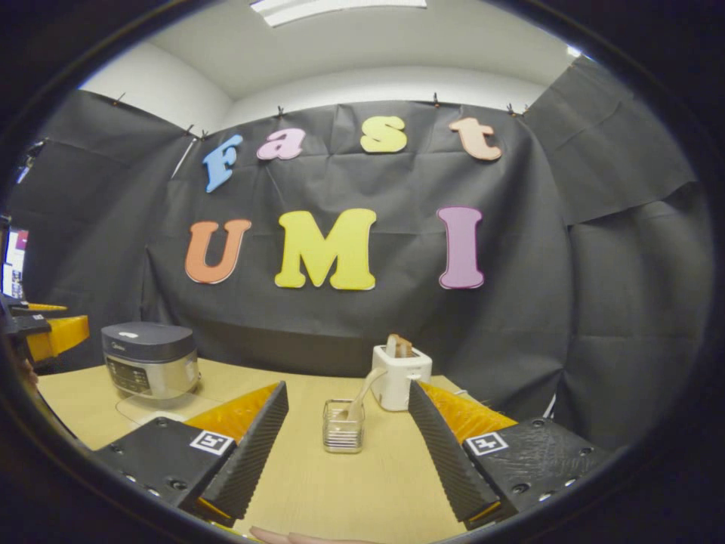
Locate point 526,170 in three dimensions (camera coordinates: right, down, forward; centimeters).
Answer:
(66.7, -48.3, 76.8)

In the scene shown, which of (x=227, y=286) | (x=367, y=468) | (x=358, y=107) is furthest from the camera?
(x=358, y=107)

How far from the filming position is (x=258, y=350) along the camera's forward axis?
0.805 meters

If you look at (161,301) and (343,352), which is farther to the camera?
(161,301)

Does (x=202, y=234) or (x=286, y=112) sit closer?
(x=202, y=234)

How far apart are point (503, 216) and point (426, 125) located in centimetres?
57.2

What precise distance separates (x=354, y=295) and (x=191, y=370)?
0.561m

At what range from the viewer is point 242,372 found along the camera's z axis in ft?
2.417

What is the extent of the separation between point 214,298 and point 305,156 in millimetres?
782

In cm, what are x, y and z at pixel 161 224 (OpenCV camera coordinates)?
(-102.8, -31.9, 95.5)

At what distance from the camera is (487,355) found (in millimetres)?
717

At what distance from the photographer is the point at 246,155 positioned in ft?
3.395

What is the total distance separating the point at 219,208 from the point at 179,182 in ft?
1.413

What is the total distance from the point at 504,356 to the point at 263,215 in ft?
3.534

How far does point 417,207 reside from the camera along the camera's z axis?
32.98 inches

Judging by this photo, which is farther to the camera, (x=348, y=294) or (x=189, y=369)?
(x=348, y=294)

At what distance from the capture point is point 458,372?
0.747 m

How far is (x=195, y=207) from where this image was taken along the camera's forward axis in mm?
986

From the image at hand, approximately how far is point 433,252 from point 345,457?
692 mm

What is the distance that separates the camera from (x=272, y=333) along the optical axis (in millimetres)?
807

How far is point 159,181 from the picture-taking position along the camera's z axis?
934 mm

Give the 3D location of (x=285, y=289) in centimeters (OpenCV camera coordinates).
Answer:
(-26.8, 6.7, 84.5)

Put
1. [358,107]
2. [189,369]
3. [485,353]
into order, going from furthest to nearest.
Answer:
[358,107] > [485,353] > [189,369]
